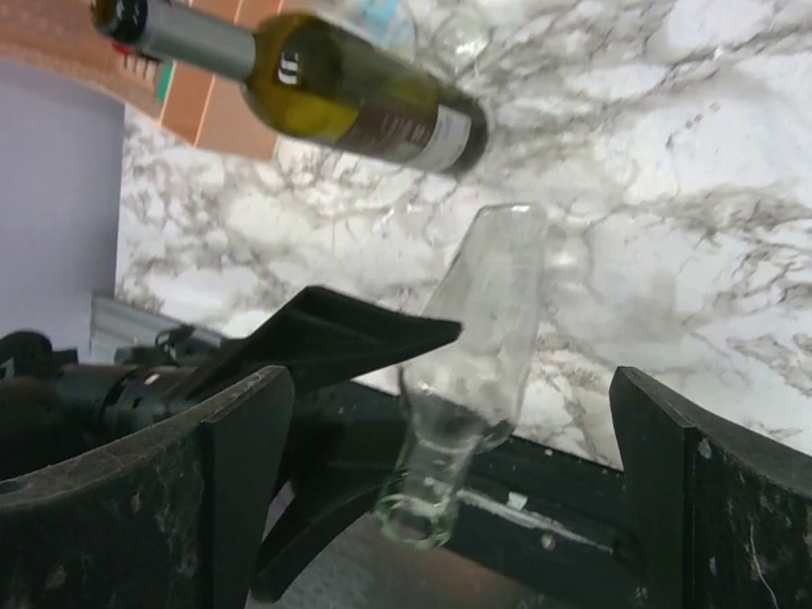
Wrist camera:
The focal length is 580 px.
Shifting the dark cap seen at (109, 11) which way, right or left in the camera view, would widen the horizontal gap between it and the bottle seen at (331, 90)?

left

If the gripper sweeps from the far left of the camera view to the far right, does it pass the bottle seen at (331, 90) before or after passing its current position?

before

